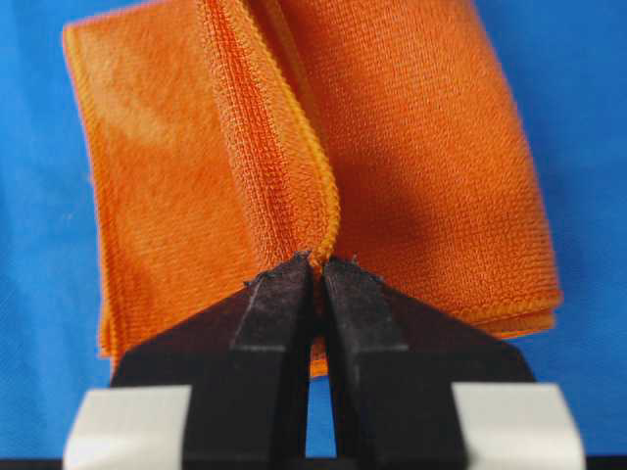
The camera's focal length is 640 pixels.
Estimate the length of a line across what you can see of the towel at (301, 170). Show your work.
Real size: about 14.2 cm
Endpoints: (94, 185), (529, 155)
Size in pixels = sqrt((529 - 94)^2 + (185 - 155)^2) = 436 px
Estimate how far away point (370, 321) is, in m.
0.100
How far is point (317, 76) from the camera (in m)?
0.206
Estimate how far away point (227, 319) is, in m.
0.101
